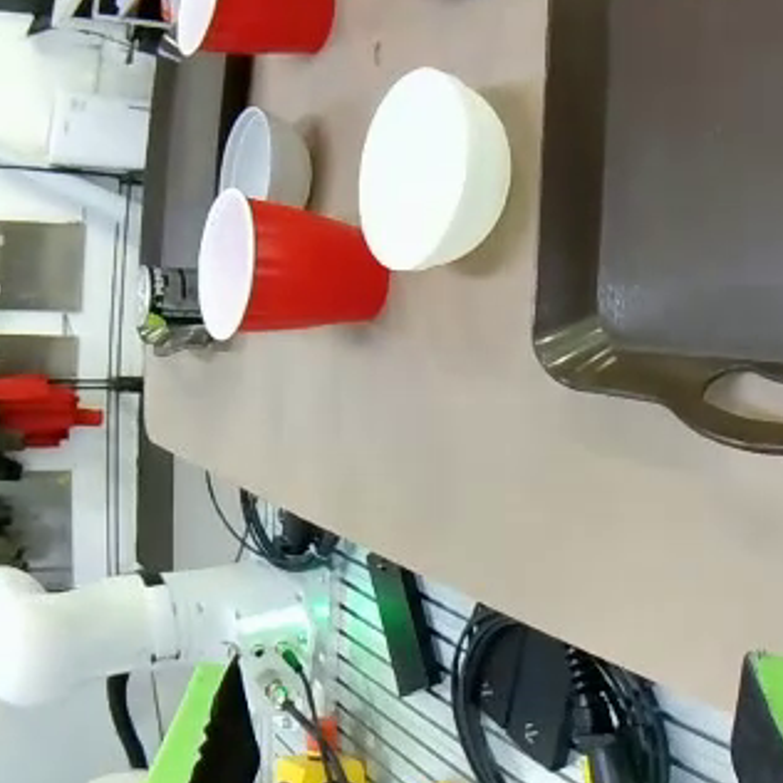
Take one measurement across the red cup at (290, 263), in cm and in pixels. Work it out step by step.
Physical size ≈ 7.8 cm
Edges: (283, 207), (299, 327)
Size in pixels = sqrt((299 - 283)^2 + (327 - 207)^2) = 121 px
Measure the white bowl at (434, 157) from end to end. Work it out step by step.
Physical size ≈ 10.7 cm
Edges: (436, 70), (436, 266)
Size in pixels = 266 - 70 = 196 px
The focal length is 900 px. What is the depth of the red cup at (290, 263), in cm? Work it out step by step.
Depth = focal length * physical size / size in pixels = 900 * 7.8 / 121 = 58.0 cm
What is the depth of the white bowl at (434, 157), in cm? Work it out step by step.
Depth = focal length * physical size / size in pixels = 900 * 10.7 / 196 = 49.1 cm
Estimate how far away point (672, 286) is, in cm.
39.0
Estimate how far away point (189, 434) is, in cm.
98.1
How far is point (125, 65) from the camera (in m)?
3.693
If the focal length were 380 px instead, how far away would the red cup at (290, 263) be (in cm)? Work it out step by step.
Depth = focal length * physical size / size in pixels = 380 * 7.8 / 121 = 24.5 cm
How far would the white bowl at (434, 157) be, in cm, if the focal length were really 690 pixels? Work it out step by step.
Depth = focal length * physical size / size in pixels = 690 * 10.7 / 196 = 37.7 cm
